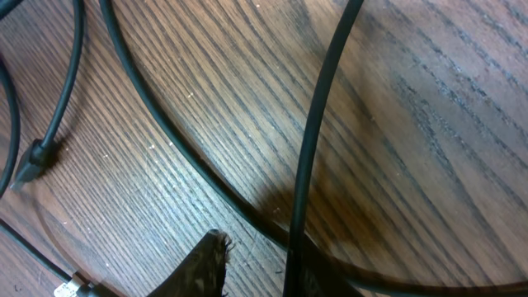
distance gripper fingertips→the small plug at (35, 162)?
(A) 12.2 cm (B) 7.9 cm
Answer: A
